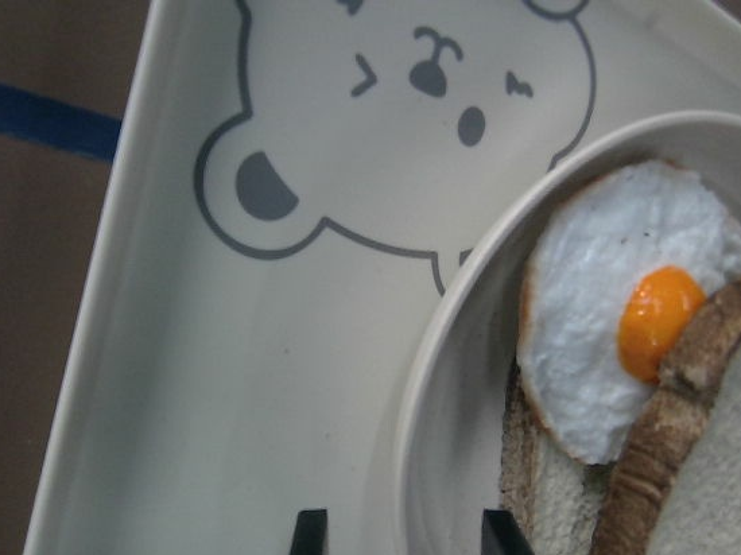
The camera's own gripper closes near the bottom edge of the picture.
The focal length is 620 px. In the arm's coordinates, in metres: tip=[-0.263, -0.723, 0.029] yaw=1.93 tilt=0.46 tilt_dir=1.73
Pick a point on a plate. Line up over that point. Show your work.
Plate: pixel (449, 434)
Spot straight below the gripper: (353, 500)
Gap right in the picture: about 0.034 m
Gap up in the picture: about 0.015 m
Picture right, in the arm's axes = (cos(yaw), sin(yaw)) = (cos(1.93), sin(1.93)) = (-0.352, 0.936)
Picture up, in the arm's axes = (-sin(yaw), cos(yaw)) = (-0.936, -0.352)
Move = gap right * picture right + gap up * picture up = 0.034 * (-0.352, 0.936) + 0.015 * (-0.936, -0.352) = (-0.026, 0.027) m
Target = tip + move = (-0.263, -0.723) + (-0.026, 0.027) = (-0.289, -0.696) m
Length of the move = sqrt((-0.026)^2 + 0.027^2) = 0.037 m
Lined up already (within 0.02 m)? 0.037 >= 0.02, so no
